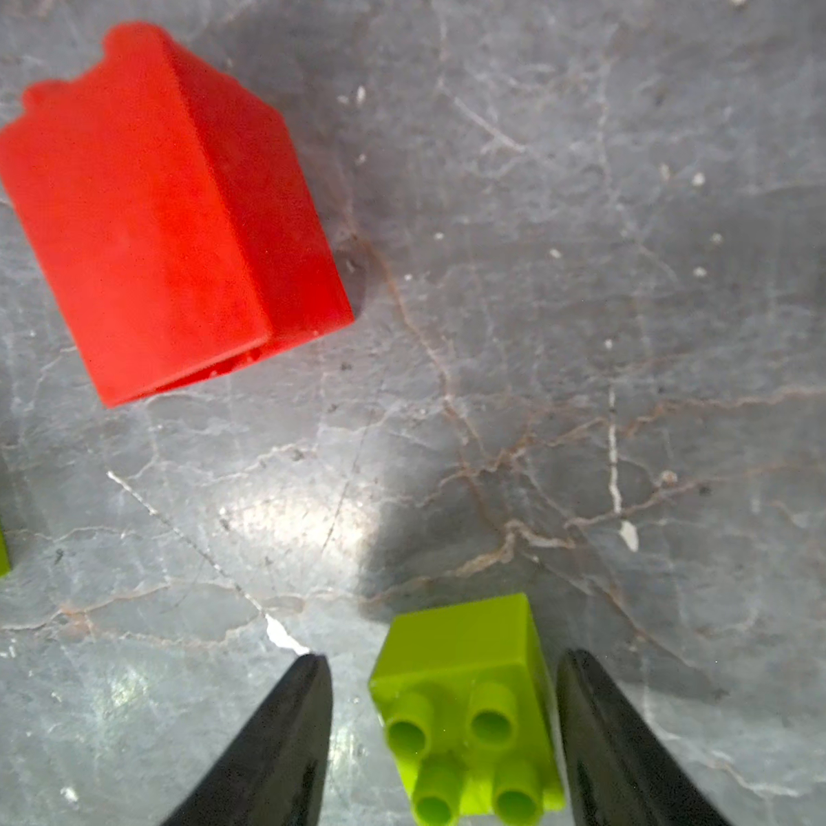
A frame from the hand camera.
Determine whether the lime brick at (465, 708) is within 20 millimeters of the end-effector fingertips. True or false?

true

